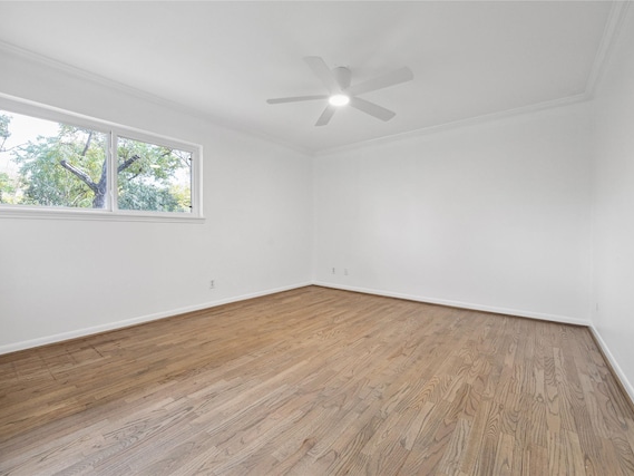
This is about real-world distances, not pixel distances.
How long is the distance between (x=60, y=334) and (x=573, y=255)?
211 inches

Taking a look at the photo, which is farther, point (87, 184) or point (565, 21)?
point (87, 184)

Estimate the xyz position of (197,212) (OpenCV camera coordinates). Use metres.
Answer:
(-1.61, -0.35, 3.77)

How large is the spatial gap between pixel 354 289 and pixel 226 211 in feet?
8.32

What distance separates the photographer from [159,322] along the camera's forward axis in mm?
3189

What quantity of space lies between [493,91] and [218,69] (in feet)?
9.32

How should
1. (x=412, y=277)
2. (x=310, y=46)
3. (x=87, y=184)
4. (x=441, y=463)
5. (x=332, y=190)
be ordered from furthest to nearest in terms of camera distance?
(x=332, y=190) > (x=412, y=277) > (x=87, y=184) > (x=310, y=46) > (x=441, y=463)

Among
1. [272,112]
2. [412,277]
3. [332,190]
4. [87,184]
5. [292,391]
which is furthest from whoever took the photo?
[332,190]

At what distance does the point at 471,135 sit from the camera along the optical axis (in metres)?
3.80

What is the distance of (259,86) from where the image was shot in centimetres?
291

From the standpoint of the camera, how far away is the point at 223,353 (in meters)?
2.40

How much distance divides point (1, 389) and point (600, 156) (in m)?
5.21

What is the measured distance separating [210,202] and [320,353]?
2551 millimetres

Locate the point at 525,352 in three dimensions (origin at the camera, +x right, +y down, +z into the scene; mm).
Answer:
(1811, 997, 2430)

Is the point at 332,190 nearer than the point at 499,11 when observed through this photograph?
No

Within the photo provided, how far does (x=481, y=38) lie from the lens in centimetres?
217

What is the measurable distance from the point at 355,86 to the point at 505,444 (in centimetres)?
259

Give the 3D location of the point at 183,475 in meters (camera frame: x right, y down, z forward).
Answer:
(-0.57, 1.01, 1.19)

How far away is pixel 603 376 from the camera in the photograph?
2.02 m

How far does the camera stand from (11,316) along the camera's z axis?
2380mm

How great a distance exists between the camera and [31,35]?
85.4 inches

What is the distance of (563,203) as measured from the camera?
320cm
